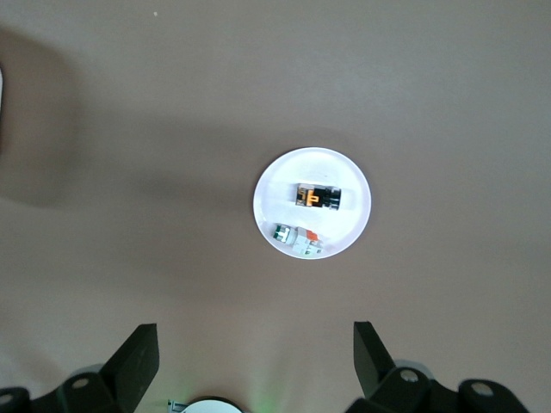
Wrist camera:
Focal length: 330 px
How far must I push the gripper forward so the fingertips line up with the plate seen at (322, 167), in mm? The plate seen at (322, 167): 370 millimetres.
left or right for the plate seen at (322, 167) Going by the photo, right.
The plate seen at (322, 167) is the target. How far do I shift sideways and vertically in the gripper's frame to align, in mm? You'd move 85 millimetres to the right and 81 millimetres up.
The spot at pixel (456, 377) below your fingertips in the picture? Yes.
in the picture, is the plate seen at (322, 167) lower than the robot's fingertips No.
